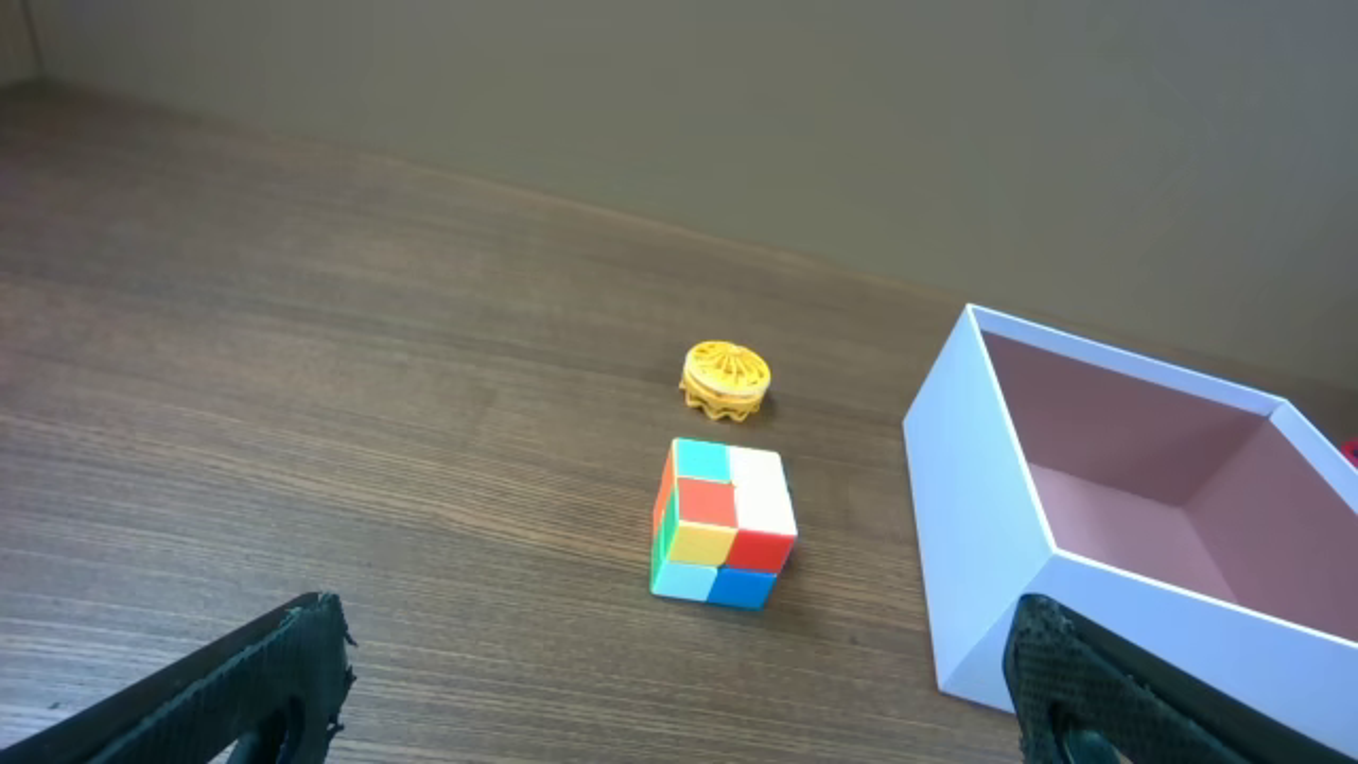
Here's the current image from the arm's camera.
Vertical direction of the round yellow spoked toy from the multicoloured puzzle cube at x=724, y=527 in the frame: up
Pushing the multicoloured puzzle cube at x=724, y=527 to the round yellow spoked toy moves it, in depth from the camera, farther
